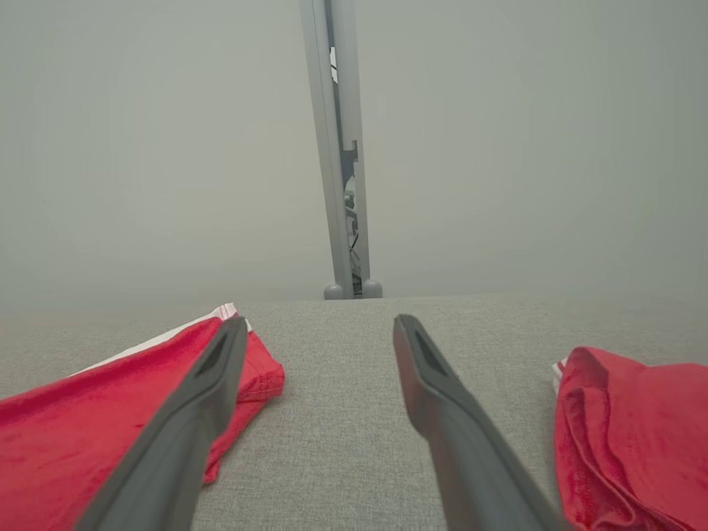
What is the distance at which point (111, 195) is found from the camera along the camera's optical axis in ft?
2.115

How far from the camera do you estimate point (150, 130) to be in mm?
603

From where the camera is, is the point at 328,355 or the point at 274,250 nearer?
the point at 328,355

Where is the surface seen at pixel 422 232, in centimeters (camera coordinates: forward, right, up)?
(67.3, 12.0, 5.7)

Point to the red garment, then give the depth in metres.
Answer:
[669,443], 0.179 metres

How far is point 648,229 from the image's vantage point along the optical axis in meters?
0.645

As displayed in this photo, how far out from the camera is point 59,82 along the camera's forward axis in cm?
57.1

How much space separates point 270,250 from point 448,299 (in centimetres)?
39.3

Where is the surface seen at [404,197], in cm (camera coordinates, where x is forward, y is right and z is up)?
(65.0, 8.5, 11.6)

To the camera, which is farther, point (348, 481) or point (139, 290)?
point (139, 290)

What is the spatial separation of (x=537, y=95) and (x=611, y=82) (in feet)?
0.327

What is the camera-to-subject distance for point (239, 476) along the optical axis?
20.4 centimetres

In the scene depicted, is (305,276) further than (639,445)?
Yes

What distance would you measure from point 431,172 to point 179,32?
446mm

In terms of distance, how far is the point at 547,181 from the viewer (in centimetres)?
62.5

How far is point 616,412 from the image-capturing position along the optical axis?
196 millimetres

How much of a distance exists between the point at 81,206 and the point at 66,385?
53.8 centimetres

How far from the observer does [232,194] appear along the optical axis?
64.4cm
